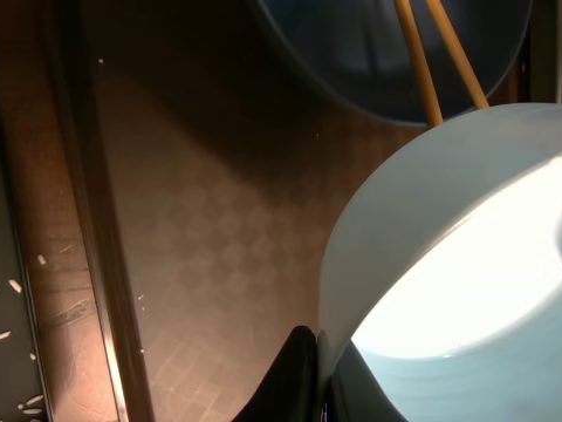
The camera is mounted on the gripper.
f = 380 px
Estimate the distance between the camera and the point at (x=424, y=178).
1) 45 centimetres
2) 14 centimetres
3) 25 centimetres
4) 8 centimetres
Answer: 4) 8 centimetres
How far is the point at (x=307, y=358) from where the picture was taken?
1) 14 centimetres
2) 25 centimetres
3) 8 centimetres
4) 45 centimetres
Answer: 3) 8 centimetres
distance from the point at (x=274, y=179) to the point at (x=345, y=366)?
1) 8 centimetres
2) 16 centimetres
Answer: 2) 16 centimetres
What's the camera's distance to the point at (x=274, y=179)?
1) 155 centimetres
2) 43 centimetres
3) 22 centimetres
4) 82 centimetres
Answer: 3) 22 centimetres
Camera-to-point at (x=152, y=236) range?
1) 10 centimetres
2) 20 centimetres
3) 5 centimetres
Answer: 2) 20 centimetres
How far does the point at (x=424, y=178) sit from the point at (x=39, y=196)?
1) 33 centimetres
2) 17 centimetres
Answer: 2) 17 centimetres
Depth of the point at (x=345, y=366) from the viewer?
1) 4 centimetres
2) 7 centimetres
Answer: 2) 7 centimetres
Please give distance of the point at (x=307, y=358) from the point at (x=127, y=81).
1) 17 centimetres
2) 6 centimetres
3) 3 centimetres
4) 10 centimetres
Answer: 1) 17 centimetres
